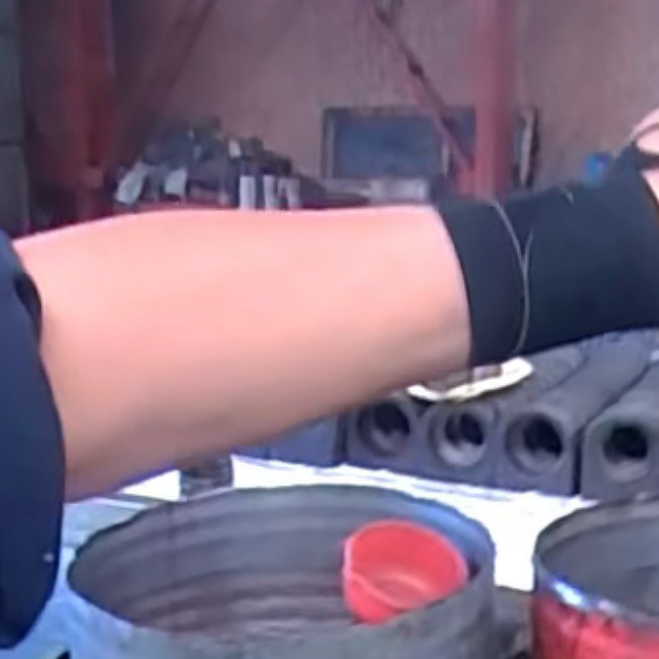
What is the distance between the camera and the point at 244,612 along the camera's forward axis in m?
1.74

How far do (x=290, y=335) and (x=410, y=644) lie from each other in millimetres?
952

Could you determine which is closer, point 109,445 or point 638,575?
point 109,445

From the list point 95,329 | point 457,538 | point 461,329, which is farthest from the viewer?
point 457,538

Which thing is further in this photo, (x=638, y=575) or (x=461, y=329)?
(x=638, y=575)

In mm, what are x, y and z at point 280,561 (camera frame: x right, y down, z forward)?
(-78, 365, 1739)

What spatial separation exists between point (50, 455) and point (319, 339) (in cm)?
10.3

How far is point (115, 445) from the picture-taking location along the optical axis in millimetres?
371

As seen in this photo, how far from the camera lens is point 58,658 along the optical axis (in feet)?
4.89

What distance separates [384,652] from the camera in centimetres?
123.3

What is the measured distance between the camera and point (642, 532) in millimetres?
1611

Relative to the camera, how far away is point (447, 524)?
1674 mm

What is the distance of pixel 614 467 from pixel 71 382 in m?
2.63

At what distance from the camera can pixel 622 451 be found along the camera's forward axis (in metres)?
2.84

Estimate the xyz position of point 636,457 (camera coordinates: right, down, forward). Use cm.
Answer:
(79.3, 33.0, 282.2)

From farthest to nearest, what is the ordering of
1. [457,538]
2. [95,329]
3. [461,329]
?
[457,538] → [461,329] → [95,329]

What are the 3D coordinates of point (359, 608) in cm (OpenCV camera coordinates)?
(4.1, 39.0, 153.5)

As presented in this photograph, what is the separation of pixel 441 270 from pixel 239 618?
145.3 cm

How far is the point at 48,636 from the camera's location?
1.50 metres

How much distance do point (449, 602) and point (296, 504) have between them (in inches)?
19.04

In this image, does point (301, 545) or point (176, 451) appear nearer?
point (176, 451)

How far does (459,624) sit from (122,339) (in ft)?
3.48

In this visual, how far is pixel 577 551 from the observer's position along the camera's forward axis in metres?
1.57
